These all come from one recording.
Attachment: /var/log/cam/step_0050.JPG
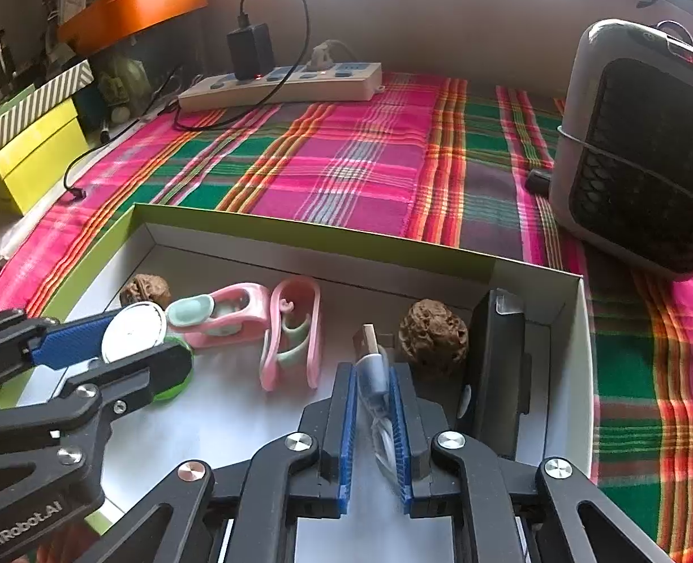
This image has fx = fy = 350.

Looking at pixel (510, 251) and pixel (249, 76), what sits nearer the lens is pixel (510, 251).
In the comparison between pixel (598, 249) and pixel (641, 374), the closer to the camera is pixel (641, 374).
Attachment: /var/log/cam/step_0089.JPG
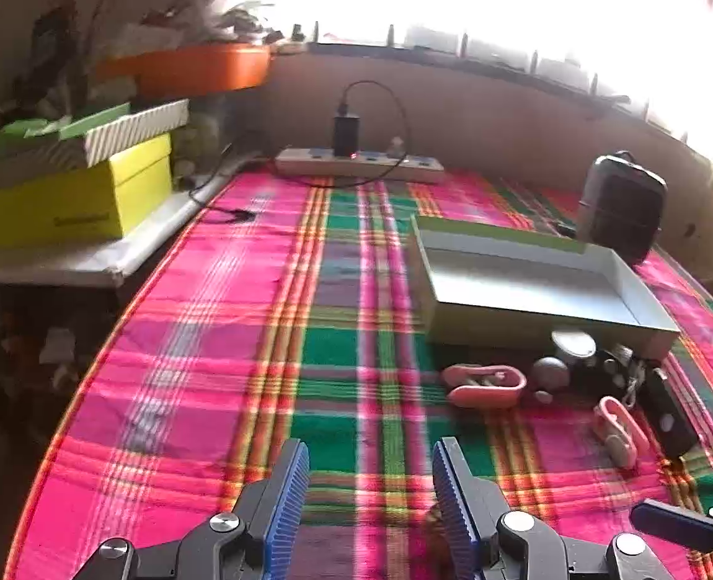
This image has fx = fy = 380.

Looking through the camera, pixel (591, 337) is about 9.9 inches away.
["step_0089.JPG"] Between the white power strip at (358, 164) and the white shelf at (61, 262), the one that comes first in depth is the white shelf.
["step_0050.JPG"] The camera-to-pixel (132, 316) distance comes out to 5.0 inches.
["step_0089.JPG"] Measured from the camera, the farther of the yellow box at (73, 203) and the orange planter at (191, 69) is the orange planter.
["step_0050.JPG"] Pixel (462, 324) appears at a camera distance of 4.7 inches.
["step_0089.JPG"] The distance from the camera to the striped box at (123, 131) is 13.2 inches.
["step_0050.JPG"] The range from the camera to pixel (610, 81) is 4.1 inches.
